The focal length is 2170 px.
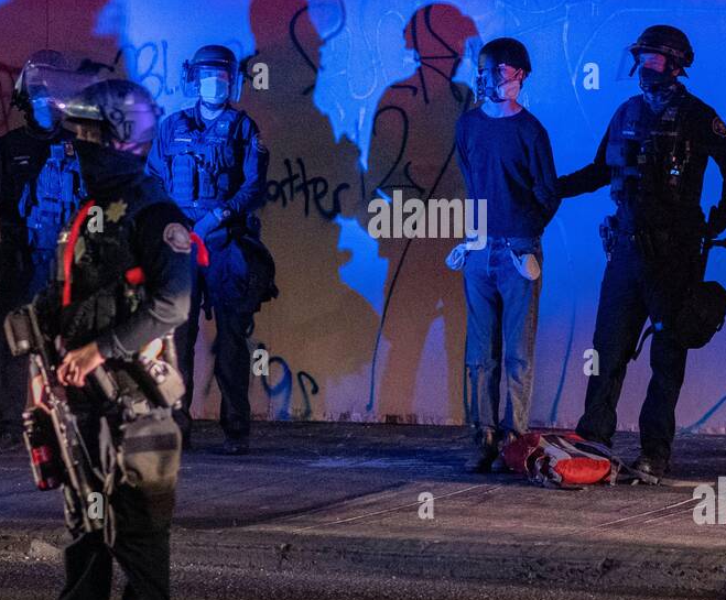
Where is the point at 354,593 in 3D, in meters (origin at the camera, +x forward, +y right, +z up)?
(8.72, -0.03, -1.18)

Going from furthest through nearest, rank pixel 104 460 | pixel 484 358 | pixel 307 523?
pixel 484 358 > pixel 307 523 > pixel 104 460

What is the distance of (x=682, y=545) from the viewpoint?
9173 millimetres

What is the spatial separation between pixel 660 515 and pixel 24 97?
4015 millimetres

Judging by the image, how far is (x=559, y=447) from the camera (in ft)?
36.4

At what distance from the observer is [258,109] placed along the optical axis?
13.4m

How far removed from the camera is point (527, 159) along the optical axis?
11.4 metres

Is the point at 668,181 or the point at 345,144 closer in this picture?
the point at 668,181

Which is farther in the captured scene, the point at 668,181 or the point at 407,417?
the point at 407,417

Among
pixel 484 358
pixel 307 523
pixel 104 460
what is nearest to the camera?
pixel 104 460

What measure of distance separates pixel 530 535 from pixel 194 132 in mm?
3524

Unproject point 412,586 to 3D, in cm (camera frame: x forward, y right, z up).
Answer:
(890, 20, -117)

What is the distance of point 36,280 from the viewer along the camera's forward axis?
1198cm

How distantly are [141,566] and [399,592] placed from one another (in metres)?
2.13

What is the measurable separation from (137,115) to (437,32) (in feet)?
21.0

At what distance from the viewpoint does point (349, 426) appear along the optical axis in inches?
527

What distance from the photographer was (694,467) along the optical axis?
11613mm

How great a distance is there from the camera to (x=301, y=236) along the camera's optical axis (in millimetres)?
13435

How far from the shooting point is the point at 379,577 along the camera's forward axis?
9.09 m

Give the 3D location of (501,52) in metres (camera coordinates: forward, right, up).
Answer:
(11.40, 0.73, 1.31)

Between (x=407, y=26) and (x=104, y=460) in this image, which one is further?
(x=407, y=26)

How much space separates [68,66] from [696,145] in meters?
3.57

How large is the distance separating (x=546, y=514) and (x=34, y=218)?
3398mm
